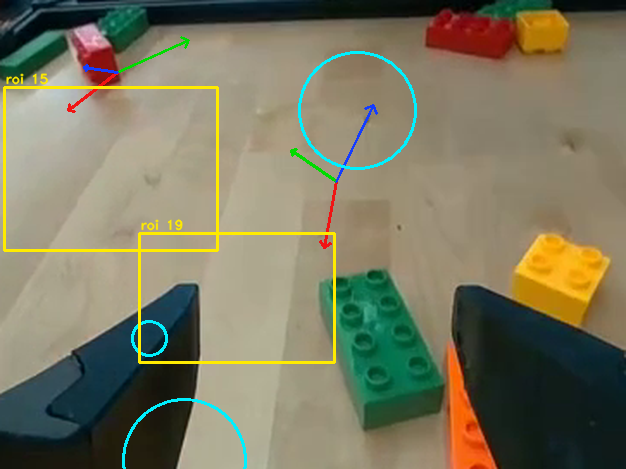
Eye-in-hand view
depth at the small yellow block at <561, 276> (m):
0.249
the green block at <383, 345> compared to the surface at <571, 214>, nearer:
green block at <383, 345>
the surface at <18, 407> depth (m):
0.061
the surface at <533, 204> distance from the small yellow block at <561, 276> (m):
0.078
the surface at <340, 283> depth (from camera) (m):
0.249
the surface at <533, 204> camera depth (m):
0.317
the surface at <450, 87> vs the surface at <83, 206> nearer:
surface at <83, 206>
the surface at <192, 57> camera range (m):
0.491
